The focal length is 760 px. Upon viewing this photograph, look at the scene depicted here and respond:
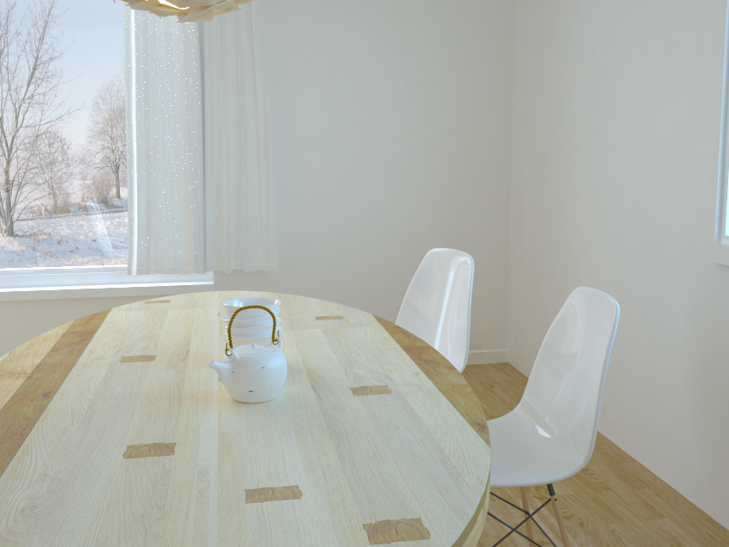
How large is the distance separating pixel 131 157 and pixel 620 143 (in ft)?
7.96

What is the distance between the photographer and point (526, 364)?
428 centimetres

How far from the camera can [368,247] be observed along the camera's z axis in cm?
431

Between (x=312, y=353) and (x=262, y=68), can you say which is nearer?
(x=312, y=353)

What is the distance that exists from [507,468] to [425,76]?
2.71 meters

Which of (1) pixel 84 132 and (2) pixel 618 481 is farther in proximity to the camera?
(1) pixel 84 132

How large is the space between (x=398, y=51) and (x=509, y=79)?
666 mm

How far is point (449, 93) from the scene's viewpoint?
13.9 feet

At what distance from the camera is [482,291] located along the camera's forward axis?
14.7 feet

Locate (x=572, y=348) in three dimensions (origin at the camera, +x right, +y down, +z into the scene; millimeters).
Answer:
(579, 208, 2136)

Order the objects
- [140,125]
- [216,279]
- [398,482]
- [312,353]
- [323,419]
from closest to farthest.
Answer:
[398,482], [323,419], [312,353], [140,125], [216,279]

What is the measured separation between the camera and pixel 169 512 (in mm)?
1199

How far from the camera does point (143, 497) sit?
49.3 inches

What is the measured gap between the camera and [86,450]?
144 cm

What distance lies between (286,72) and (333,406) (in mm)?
2776

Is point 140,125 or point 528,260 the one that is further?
point 528,260

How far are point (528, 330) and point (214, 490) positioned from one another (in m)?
3.17

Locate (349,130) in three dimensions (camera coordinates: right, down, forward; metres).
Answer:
(-0.08, -0.79, 4.18)

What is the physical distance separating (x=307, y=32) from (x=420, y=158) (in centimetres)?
93

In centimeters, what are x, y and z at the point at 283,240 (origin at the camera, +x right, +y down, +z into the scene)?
(-45, -18, 421)

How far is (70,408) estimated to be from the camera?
1666mm

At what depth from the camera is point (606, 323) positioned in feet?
6.50

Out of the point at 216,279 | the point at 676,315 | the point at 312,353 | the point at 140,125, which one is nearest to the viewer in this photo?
the point at 312,353
